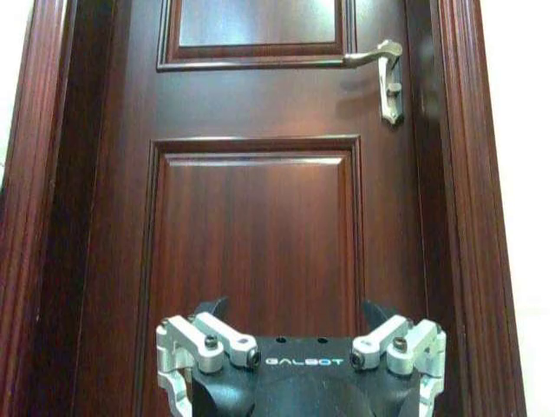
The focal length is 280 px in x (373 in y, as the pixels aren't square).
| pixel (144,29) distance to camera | 25 inches. |
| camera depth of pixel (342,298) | 20 inches. |
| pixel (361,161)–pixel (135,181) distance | 18 inches. |
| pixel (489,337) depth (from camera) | 16 inches. |
